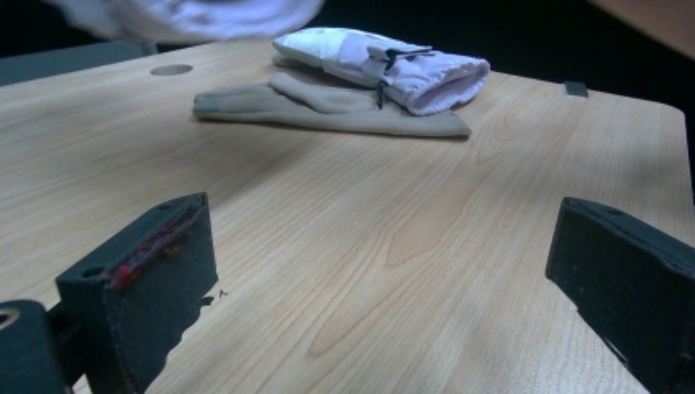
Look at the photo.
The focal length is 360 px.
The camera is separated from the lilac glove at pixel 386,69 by 33 cm.
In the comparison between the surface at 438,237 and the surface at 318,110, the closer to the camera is the surface at 438,237.
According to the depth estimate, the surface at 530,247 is 19 cm from the camera.
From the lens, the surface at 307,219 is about 21 cm away.
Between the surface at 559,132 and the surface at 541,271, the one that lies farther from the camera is the surface at 559,132.
